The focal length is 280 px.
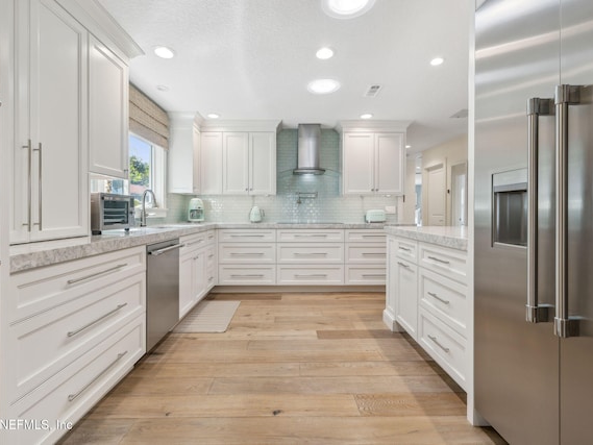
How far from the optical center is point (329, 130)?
4607mm

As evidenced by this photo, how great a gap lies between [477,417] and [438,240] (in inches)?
35.8

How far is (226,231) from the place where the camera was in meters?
3.87

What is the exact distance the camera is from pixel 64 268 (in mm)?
1177

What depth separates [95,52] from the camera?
66.7 inches

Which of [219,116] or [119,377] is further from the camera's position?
[219,116]

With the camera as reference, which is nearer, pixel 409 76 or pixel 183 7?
pixel 183 7

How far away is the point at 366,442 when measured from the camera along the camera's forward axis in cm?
130

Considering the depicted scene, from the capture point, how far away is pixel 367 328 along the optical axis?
262cm

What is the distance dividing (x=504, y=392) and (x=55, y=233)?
2.17 m

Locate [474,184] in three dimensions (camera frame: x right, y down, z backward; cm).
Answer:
(84, -18, -134)

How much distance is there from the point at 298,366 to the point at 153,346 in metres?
1.08

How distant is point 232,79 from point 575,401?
315 centimetres

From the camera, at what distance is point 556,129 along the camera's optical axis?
2.79ft

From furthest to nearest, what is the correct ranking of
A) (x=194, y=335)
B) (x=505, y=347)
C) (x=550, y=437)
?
(x=194, y=335) → (x=505, y=347) → (x=550, y=437)

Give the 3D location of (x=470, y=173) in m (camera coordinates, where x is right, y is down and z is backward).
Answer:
(0.84, -0.24, -1.38)

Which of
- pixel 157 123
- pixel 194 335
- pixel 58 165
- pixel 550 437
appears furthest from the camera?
pixel 157 123

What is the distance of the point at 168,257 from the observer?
222 centimetres

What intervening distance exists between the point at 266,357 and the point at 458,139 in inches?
215

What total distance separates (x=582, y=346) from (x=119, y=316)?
2.01 metres

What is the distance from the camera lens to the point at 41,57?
1.31 meters

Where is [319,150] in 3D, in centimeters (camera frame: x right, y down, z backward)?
(35, -111, -437)

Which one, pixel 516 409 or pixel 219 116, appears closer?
pixel 516 409
